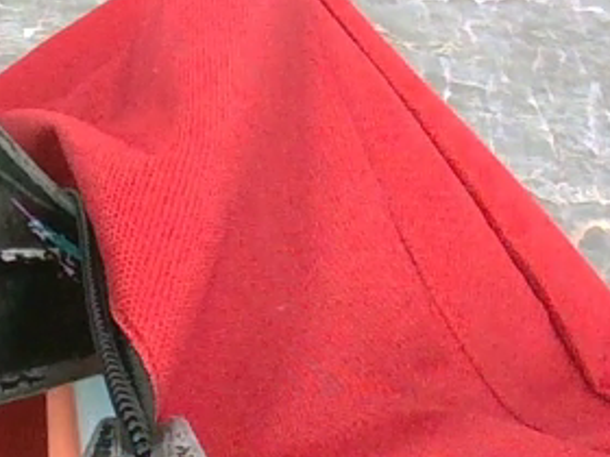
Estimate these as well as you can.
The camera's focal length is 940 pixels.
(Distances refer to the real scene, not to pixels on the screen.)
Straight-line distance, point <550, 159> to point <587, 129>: 1.1 in.
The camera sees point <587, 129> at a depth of 19.2 in.
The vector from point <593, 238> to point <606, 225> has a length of 0.4 in.
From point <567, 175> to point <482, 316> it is 6.7 in.
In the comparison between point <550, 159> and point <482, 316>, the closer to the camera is point <482, 316>.
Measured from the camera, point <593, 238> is 18.1 in away.
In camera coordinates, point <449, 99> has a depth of 18.8 in.
